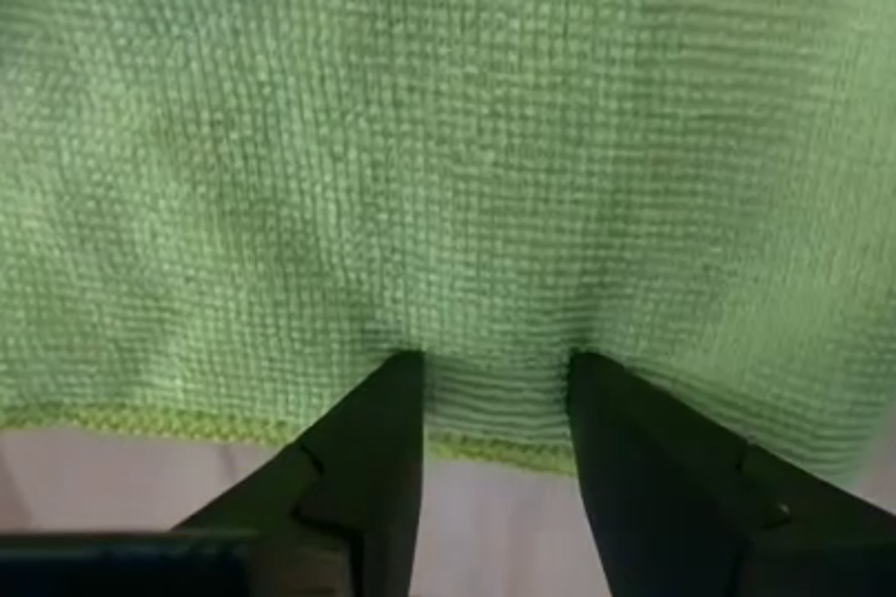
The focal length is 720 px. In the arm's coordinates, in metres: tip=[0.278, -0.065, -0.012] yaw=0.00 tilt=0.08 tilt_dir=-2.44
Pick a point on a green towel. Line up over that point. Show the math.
Green towel: at (267, 120)
Where the gripper would land: (508, 388)
Error right in the picture: about -0.034 m
Error up in the picture: about 0.040 m
Picture right, in the arm's axes = (cos(yaw), sin(yaw)) = (cos(0.00), sin(0.00)) = (1.000, 0.000)
Picture up, in the arm's axes = (-sin(yaw), cos(yaw)) = (0.000, 1.000)
Move = error right * picture right + error up * picture up = -0.034 * (1.000, 0.000) + 0.040 * (0.000, 1.000) = (-0.034, 0.040) m
Target = tip + move = (0.278, -0.065) + (-0.034, 0.040) = (0.244, -0.025) m
Length of the move = sqrt((-0.034)^2 + 0.040^2) = 0.052 m
Lined up before the move (within 0.02 m)? 0.052 >= 0.02, so no
